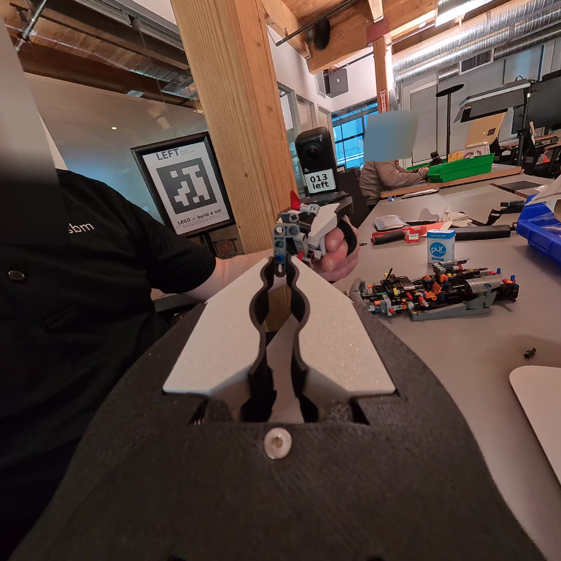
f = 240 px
distance camera the long chassis located at 437,291
[1] 20.2 centimeters
[2] 10.9 centimeters
[3] 37.6 centimeters
=> 3
I want the one farther from the camera, the grey beam located at 280,242 or the small white-and-blue tub located at 441,246.
[1] the small white-and-blue tub
[2] the grey beam
=> 1
If you measured straight from the small white-and-blue tub located at 441,246 to the long chassis located at 437,291 with a ruler, what would you get?
[1] 10.4 centimeters
[2] 50.2 centimeters
[3] 17.6 centimeters
[4] 29.7 centimeters
=> 3
distance camera the desk located at 455,349
[1] 48.2 centimeters
[2] 29.6 centimeters
=> 2
How much farther into the scene does the spot at pixel 520,87 lie than the spot at pixel 55,416?
[1] 185.3 centimeters
[2] 54.6 centimeters
[3] 29.6 centimeters
[4] 100.6 centimeters
=> 4
camera to the spot at pixel 232,343 longer than camera to the spot at pixel 308,149?
[1] No
[2] Yes
=> 1
What's nearer the camera in this picture, the spot at pixel 403,263 or the spot at pixel 102,310?
[1] the spot at pixel 403,263
[2] the spot at pixel 102,310
=> 2
What distance is the spot at pixel 481,354 from the camera at?
[1] 28.0 centimeters
[2] 51.4 centimeters
=> 1
